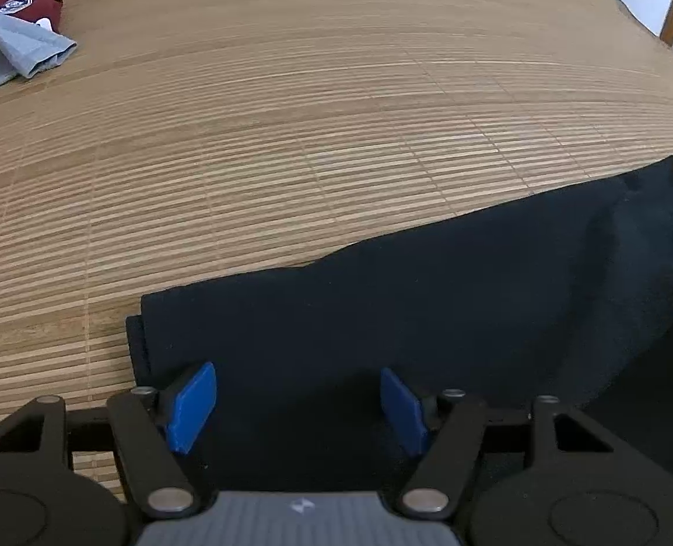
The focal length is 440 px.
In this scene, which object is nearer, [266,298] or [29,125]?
[266,298]

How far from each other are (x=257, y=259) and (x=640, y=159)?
0.335 m

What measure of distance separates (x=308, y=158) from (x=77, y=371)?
17.9 centimetres

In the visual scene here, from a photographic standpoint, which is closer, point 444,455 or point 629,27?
point 444,455

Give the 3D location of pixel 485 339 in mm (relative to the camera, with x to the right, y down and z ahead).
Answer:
(66, 29, 185)

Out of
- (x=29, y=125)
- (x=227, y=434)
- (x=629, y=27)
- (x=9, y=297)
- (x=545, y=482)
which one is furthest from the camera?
(x=629, y=27)

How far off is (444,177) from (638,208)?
5.97 inches

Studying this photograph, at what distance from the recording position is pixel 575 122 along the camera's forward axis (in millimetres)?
329

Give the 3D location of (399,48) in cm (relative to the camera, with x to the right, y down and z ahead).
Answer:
(6.3, -20.9, 37.2)

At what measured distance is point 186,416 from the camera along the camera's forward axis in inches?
4.11

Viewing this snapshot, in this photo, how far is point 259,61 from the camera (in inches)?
13.30

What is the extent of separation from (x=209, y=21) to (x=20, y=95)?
209 millimetres

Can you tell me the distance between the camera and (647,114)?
1.216ft

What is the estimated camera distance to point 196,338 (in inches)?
6.47

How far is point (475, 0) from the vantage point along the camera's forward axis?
0.501m

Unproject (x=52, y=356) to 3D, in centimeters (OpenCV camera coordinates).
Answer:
(-13.1, 4.0, 17.1)

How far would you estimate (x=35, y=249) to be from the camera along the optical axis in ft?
0.676

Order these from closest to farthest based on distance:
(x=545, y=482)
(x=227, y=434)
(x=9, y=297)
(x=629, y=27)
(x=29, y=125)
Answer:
(x=545, y=482) < (x=227, y=434) < (x=9, y=297) < (x=29, y=125) < (x=629, y=27)

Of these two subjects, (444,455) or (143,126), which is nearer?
(444,455)

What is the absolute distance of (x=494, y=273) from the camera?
8.35 inches

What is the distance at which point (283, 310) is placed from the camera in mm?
182

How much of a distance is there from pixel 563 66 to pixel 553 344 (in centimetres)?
37.1

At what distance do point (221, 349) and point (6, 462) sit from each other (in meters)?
0.108
